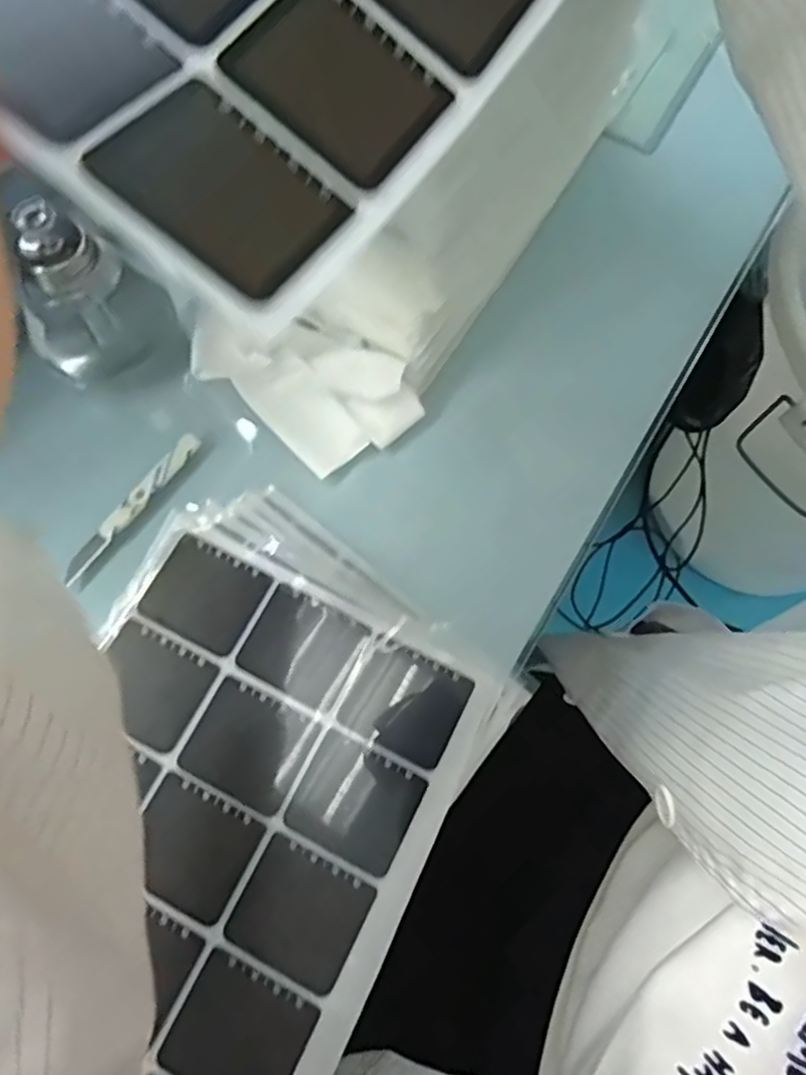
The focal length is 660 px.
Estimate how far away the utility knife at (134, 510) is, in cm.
36.9
